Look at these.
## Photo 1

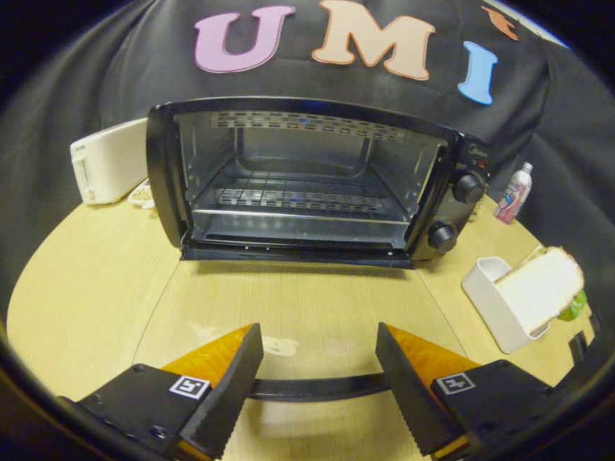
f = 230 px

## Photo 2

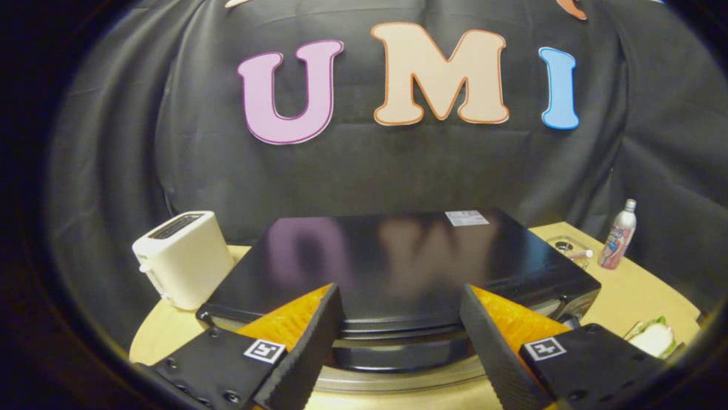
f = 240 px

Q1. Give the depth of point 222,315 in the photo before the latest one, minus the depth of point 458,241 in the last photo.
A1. -3.9 centimeters

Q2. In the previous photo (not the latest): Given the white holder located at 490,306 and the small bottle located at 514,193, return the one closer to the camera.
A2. The white holder

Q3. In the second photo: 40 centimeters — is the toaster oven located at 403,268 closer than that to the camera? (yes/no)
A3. Yes

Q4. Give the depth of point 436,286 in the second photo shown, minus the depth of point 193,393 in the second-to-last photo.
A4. 11.8 centimeters

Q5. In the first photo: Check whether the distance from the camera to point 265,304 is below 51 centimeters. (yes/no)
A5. Yes

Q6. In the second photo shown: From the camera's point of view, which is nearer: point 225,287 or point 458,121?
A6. Point 225,287

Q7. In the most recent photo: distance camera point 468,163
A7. 58.4 centimeters

